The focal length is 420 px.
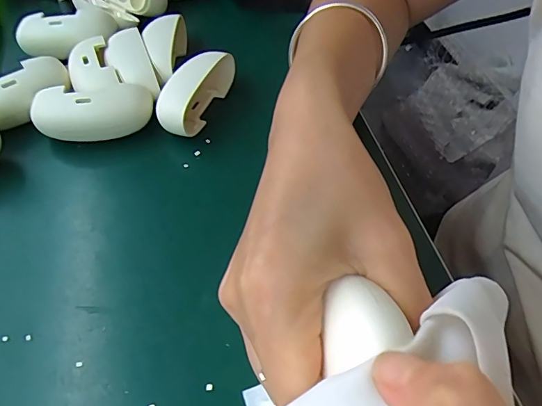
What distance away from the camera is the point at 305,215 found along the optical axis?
138 mm

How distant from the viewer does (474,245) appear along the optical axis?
1.199 feet

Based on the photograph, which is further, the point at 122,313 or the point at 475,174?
the point at 475,174

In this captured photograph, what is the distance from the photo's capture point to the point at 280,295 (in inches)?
5.00

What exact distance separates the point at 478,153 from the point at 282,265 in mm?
955

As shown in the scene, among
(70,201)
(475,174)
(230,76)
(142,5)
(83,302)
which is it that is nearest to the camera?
(83,302)

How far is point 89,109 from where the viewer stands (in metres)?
0.243

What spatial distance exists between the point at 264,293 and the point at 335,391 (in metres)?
0.034

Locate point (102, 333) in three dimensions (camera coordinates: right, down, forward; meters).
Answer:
(-0.075, 0.058, 0.188)

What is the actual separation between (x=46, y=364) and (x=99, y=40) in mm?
211

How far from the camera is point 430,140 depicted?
1.052m

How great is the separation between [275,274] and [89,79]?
0.198 m

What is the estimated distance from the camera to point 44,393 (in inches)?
6.83

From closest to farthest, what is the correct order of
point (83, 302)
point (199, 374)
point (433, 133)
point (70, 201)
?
point (199, 374) → point (83, 302) → point (70, 201) → point (433, 133)

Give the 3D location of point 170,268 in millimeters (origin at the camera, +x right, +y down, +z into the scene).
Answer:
(-49, 32, 207)

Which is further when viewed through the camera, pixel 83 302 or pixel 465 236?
pixel 465 236

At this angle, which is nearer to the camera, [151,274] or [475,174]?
[151,274]

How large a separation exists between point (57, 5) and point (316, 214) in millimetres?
342

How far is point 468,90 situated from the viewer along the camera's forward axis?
97.7 cm

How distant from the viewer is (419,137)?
102.5cm

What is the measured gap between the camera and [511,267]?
304 mm

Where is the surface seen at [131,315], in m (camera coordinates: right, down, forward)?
(-0.063, 0.051, 0.193)

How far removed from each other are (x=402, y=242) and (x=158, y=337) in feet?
0.370
